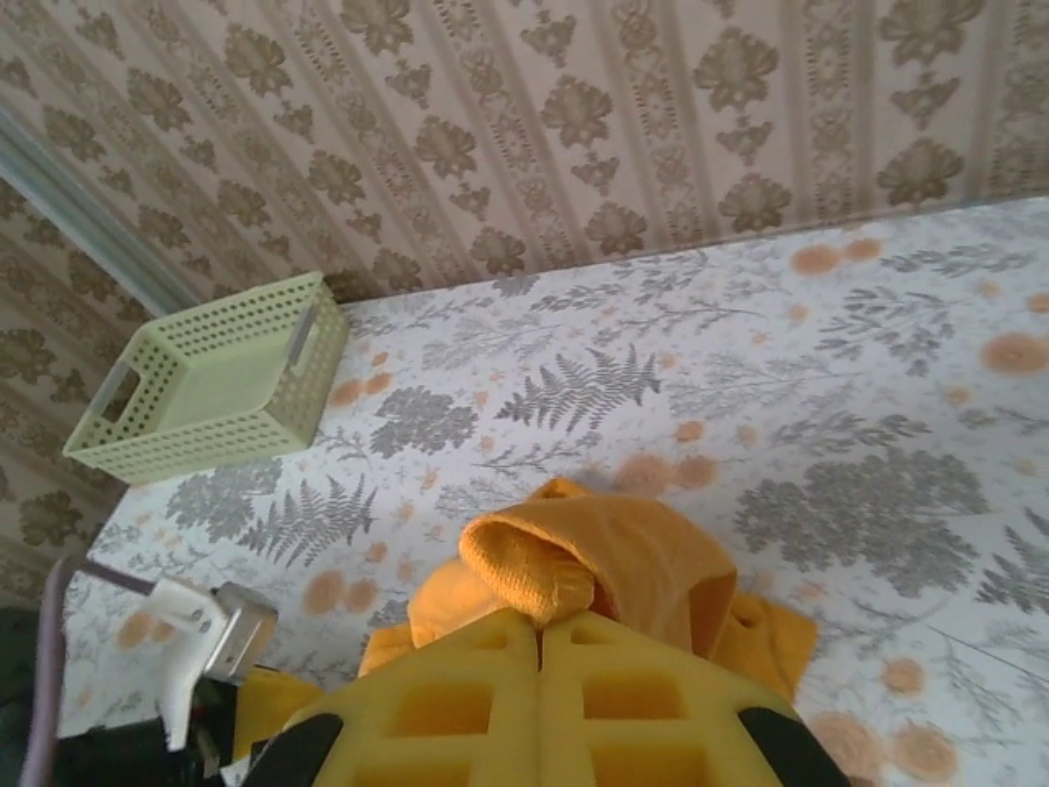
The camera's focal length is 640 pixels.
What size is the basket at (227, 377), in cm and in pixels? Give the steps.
Physical size ~ 30.9 cm
Opposite edges: (80, 421), (341, 351)
Apparent size = sqrt((341 - 80)**2 + (421 - 351)**2) = 270 px
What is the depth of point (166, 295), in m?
0.89
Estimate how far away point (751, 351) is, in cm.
54.4
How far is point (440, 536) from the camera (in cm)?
54.4
